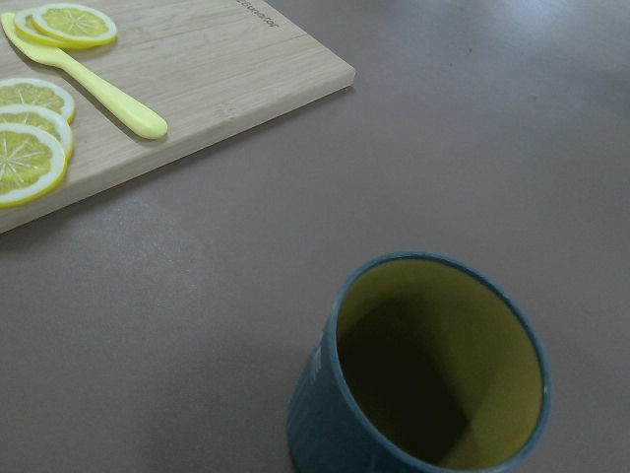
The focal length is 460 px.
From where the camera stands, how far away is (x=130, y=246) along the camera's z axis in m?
0.27

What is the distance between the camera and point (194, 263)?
10.61 inches

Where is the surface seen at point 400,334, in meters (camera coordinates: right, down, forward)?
(0.041, 0.046, 0.223)

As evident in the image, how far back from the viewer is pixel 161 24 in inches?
15.20

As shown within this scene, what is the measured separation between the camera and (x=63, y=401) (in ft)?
0.68

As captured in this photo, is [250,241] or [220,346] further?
[250,241]

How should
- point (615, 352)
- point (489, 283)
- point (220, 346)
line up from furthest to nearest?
point (615, 352) > point (220, 346) > point (489, 283)

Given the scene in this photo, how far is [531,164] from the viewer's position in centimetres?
41.8

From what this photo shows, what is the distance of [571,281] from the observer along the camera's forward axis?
0.34 m

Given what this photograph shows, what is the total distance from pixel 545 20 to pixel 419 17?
23.1 cm

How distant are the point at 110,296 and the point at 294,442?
0.12m

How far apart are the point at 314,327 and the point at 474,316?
0.10m

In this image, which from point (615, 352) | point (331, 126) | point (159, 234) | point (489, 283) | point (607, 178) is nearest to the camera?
point (489, 283)

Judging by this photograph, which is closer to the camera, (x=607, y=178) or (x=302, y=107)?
(x=302, y=107)

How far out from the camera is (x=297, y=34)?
0.43 metres

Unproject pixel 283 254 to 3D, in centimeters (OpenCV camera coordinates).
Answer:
(-2.0, 1.0, 28.9)

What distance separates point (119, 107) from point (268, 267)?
0.14 metres

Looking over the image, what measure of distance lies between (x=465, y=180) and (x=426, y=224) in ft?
0.23

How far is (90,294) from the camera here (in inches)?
9.56

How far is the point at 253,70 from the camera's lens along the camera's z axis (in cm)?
37.7

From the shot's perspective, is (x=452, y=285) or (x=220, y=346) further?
(x=220, y=346)

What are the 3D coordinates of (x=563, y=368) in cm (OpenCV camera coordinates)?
(15.5, 8.1, 28.6)

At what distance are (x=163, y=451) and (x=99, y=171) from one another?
0.16m
